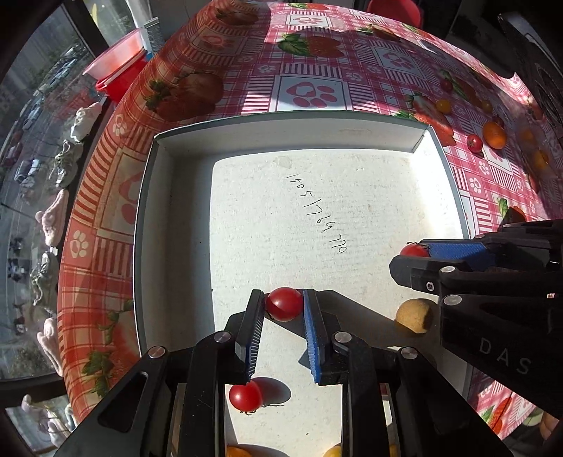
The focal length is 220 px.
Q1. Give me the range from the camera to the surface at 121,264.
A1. Depth: 4.9 inches.

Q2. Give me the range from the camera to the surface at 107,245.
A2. Depth: 4.6 inches.

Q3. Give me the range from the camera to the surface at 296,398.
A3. Depth: 4.5 inches.

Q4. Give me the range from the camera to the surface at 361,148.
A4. Depth: 6.1 inches.

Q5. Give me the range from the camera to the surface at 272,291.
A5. Depth: 4.7 inches.

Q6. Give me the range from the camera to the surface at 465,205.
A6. Depth: 5.8 inches.

